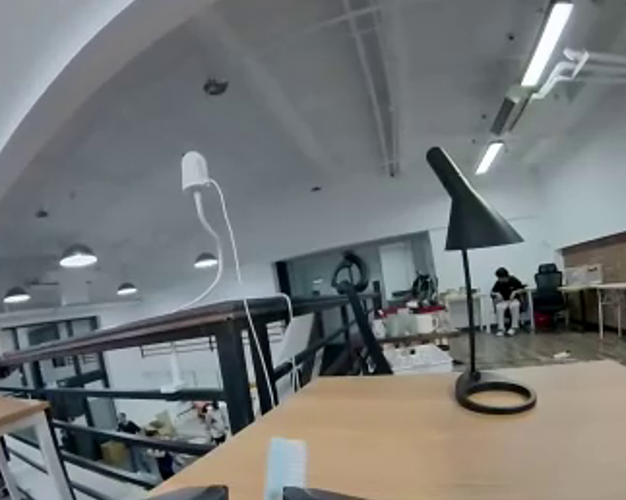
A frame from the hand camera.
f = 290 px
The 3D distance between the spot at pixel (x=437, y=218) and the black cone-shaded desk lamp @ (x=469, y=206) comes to 5.1 m.
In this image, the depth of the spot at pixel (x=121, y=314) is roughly 4.3 m.
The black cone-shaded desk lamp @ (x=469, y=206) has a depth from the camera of 0.5 m.
